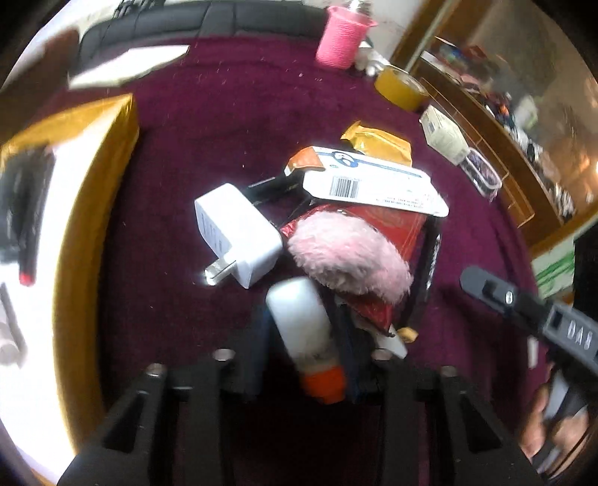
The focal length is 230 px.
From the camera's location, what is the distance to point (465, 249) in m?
0.213

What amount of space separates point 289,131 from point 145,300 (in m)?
0.197

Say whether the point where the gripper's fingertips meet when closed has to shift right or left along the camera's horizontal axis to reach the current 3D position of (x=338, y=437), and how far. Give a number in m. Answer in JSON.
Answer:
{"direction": "right", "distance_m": 0.024}

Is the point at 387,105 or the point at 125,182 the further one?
the point at 387,105

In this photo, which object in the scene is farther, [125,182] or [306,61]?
[306,61]

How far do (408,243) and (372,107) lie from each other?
27.7cm

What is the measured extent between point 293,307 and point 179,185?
0.126 m

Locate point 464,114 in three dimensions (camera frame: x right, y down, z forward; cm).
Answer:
(77.4, -65.3, 72.4)

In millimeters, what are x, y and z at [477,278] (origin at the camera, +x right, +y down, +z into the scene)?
(115, 17, 116)

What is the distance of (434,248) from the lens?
16.6cm

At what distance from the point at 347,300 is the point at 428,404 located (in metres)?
0.064

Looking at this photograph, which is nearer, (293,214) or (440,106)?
(293,214)

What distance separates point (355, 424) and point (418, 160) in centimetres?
30.2

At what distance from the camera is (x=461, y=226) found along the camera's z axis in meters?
0.230

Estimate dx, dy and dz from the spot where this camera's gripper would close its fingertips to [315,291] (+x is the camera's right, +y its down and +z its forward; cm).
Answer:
(0.7, -1.7, -2.5)

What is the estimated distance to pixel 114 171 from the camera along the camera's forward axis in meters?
0.122

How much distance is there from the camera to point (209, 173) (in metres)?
0.161

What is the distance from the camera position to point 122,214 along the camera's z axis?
12.7 centimetres

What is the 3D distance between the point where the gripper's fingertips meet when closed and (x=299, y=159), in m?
0.093

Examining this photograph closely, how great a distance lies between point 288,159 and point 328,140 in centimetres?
6.2

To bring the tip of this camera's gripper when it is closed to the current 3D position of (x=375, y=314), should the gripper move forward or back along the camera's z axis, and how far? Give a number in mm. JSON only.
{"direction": "back", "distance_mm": 21}

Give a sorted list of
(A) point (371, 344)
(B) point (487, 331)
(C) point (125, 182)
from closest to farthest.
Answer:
(A) point (371, 344), (C) point (125, 182), (B) point (487, 331)

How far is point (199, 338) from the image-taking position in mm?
113

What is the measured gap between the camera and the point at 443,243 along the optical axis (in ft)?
0.669

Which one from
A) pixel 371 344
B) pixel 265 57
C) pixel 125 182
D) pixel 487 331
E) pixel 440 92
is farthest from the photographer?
pixel 440 92

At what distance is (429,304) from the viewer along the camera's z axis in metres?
0.165

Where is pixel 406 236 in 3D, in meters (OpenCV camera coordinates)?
(0.074, -0.011, 0.147)
